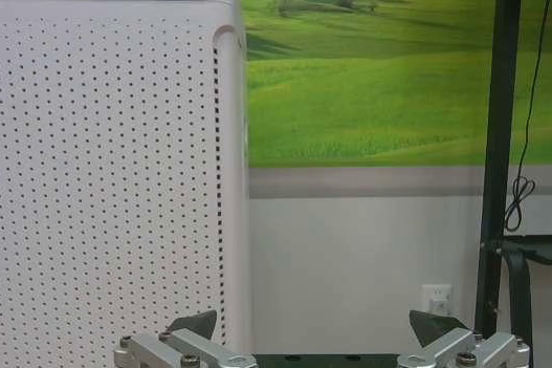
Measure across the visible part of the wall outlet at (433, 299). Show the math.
True size ≈ 7.9 cm
Endpoints: (422, 299), (450, 299)
Size in pixels = 450 − 422 = 28 px
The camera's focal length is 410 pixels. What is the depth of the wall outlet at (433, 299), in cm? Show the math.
Depth = focal length × true size ÷ size in pixels = 410 × 7.9 ÷ 28 = 115.7 cm
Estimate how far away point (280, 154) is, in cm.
111.5
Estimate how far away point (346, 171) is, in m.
1.13
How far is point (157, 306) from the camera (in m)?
0.63
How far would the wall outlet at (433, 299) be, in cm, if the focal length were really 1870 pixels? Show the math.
Depth = focal length × true size ÷ size in pixels = 1870 × 7.9 ÷ 28 = 527.6 cm
